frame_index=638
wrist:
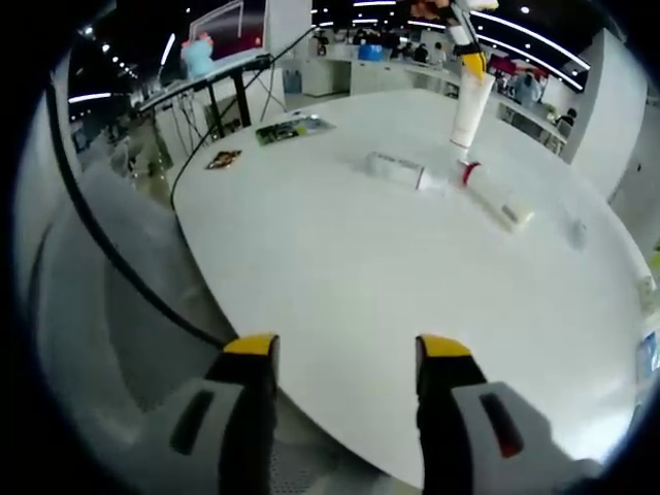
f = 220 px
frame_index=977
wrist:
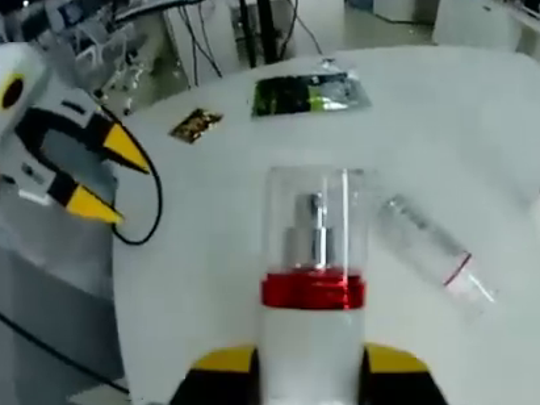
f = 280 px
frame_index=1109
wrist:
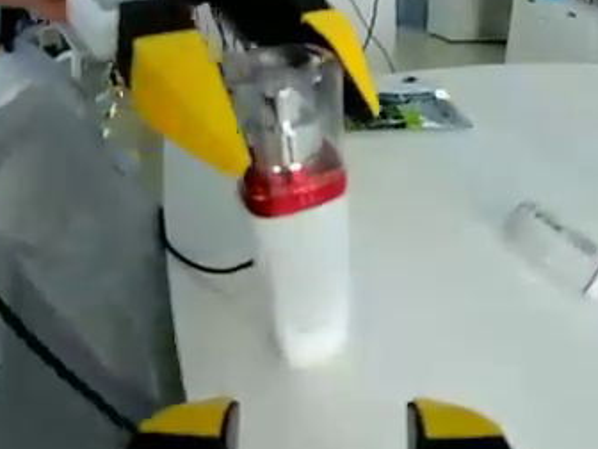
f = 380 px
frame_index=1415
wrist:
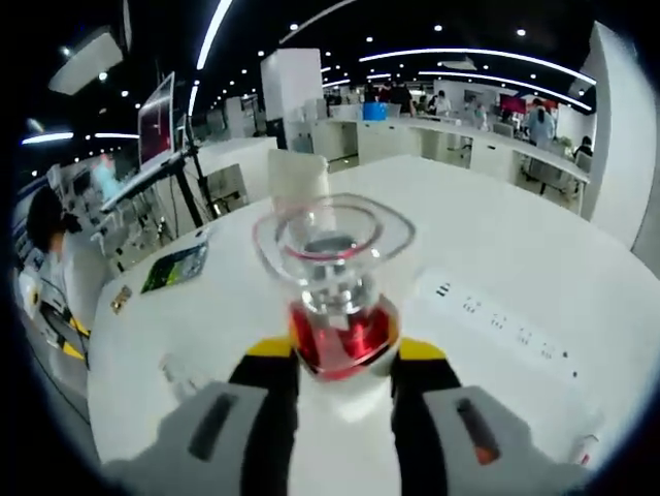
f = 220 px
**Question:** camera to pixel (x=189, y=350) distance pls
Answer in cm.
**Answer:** Roughly 19.0 cm from the viewpoint.

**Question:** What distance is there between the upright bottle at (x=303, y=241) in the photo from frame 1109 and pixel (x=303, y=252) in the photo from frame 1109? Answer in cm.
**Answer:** approx 0.6 cm

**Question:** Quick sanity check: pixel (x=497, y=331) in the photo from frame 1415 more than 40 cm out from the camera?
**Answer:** no

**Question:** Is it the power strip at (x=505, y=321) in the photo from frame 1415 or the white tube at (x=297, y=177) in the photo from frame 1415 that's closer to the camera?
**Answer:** The white tube is closer.

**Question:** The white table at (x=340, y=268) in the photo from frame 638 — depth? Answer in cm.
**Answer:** Its depth is about 20.5 cm.

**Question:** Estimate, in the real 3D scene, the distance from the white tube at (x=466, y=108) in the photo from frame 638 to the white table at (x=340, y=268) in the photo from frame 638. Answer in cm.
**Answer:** Straight line: 33.6 cm.

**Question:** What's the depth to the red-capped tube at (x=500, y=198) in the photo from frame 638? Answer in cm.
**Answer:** I'd estimate 24.6 cm.

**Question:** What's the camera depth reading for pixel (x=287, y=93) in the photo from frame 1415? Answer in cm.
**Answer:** Close to 356.4 cm.

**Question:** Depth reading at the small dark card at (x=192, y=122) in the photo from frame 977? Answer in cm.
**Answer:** I'd say 36.9 cm.

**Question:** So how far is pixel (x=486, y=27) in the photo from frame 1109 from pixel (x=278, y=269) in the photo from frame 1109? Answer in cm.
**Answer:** 405.9 cm

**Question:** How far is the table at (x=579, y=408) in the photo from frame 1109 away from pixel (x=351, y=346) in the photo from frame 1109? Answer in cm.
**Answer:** Best guess: 14.9 cm.

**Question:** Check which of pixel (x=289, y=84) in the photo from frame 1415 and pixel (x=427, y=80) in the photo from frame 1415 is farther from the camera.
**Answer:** The farther one is pixel (x=427, y=80) in the photo from frame 1415.

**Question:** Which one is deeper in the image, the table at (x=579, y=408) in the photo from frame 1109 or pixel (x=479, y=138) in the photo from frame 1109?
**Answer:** Pixel (x=479, y=138) in the photo from frame 1109 is further away.

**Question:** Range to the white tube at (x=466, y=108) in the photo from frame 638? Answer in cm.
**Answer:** 27.4 cm.

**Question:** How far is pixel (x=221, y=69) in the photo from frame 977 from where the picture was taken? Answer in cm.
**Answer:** I'd say 167.8 cm.

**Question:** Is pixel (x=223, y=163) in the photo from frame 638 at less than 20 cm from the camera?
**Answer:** no

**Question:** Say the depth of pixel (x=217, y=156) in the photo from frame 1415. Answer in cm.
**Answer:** 150.1 cm from the camera.

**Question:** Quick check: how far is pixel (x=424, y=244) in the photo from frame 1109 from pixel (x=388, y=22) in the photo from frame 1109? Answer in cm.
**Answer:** I get 197.4 cm.

